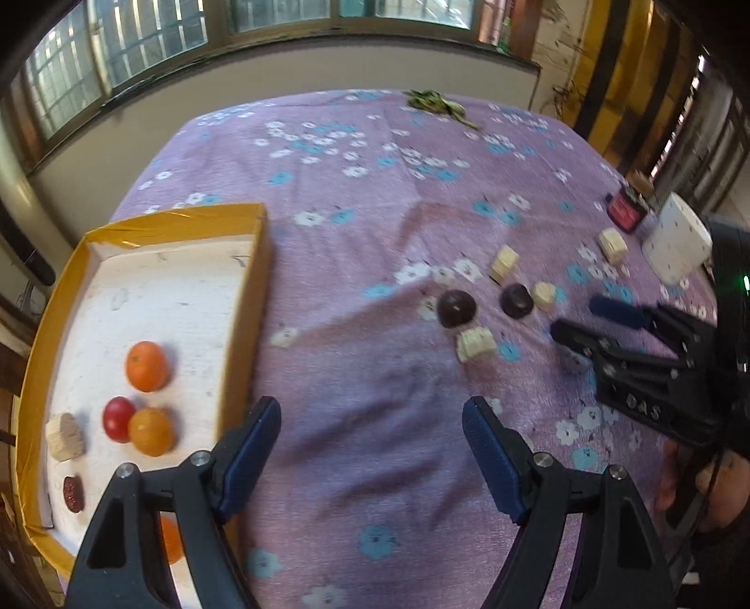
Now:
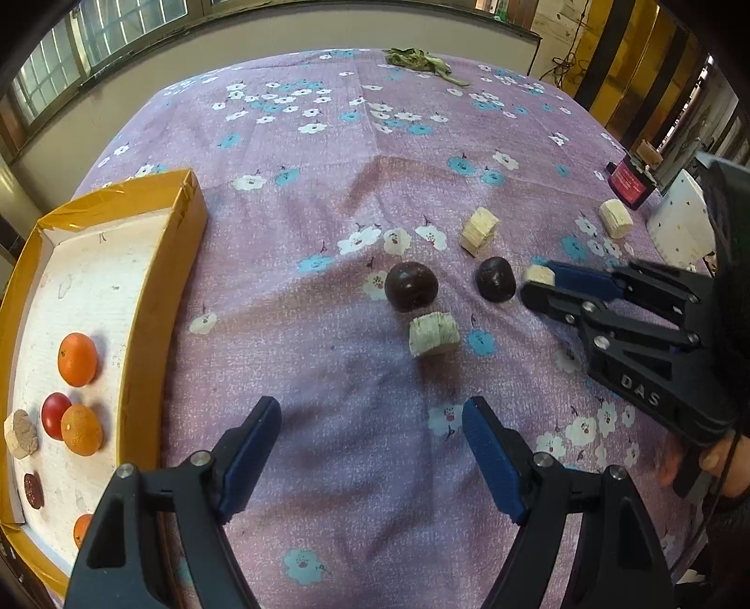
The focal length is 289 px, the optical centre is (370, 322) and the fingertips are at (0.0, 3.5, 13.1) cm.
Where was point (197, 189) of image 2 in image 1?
[267, 221]
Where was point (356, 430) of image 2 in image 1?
[420, 419]
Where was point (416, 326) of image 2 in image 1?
[463, 338]
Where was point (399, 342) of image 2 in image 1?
[448, 351]
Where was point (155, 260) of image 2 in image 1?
[245, 281]
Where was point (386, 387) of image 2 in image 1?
[441, 386]
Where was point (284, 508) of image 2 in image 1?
[363, 488]
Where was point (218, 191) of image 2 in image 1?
[279, 224]
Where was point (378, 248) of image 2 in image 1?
[429, 279]
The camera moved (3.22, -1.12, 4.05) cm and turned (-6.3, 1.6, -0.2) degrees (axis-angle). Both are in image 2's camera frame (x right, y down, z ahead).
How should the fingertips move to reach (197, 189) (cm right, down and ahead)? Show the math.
In image 1: (267, 221)
Lens distortion: too large to triangulate
Depth ≈ 15.3 cm
Right of the camera ≈ -11.6 cm
Down from the camera ≈ -8.9 cm
From the fingertips = (right, down, depth) - fingertips = (-11.6, -8.9, 15.3) - (0.0, 3.5, 13.1) = (-11.6, -12.4, 2.2) cm
Is that point where the fingertips would close? no
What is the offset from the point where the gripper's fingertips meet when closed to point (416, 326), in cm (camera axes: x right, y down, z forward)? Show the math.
In image 1: (463, 338)
Lens distortion: too large to triangulate
Depth ≈ 13.6 cm
Right of the camera = (x - centre x) * depth / focal length = (416 - 370) * 13.6 / 289 = 2.2 cm
Down from the camera = (y - centre y) * depth / focal length = (326 - 322) * 13.6 / 289 = 0.2 cm
From the fingertips = (right, down, depth) - fingertips = (2.2, 0.2, 13.6) - (0.0, 3.5, 13.1) = (2.2, -3.3, 0.5) cm
Is that point where the fingertips would close? no
